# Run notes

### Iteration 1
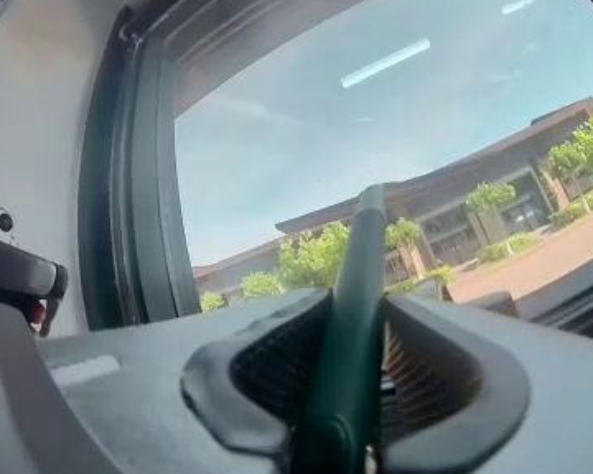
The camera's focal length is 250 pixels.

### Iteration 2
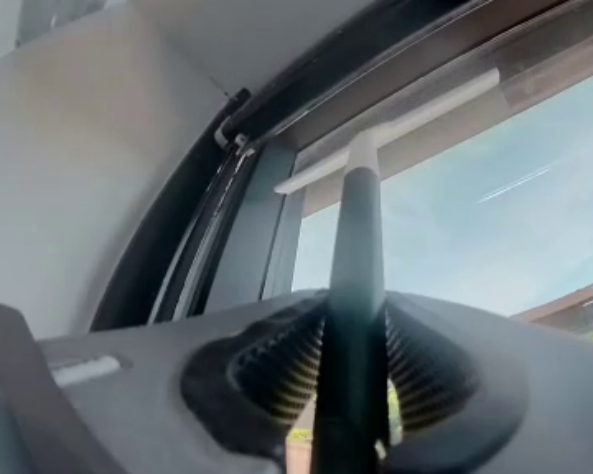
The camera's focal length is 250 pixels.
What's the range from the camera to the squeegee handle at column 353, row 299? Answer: 11.0 centimeters.
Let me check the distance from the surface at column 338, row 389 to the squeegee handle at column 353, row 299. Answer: 3.7 centimeters.
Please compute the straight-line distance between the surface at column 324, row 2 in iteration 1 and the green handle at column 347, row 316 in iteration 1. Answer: 56.0 centimeters.
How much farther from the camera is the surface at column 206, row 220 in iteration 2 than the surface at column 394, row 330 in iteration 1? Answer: 13.9 centimeters.
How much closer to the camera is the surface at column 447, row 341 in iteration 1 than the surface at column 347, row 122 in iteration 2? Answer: 23.8 centimeters.
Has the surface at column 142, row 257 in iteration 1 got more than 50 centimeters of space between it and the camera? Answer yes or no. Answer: No.
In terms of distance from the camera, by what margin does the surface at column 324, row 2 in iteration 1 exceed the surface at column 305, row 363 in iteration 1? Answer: 26.9 centimeters.
